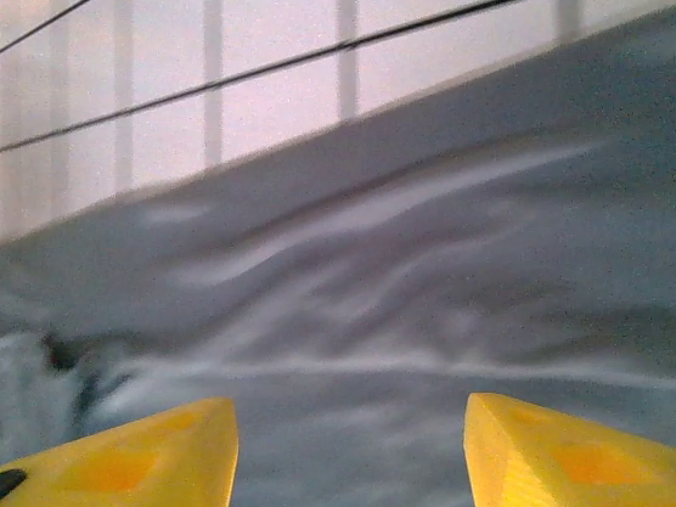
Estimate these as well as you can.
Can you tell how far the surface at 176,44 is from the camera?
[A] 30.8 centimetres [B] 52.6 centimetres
[A]

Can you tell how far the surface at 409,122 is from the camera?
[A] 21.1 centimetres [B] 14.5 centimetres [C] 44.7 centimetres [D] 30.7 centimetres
[A]

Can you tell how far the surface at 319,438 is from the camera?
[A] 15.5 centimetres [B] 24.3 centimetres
[B]

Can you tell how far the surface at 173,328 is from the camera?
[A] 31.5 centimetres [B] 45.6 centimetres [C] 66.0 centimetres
[A]

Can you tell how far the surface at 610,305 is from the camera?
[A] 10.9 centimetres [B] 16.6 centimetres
[B]

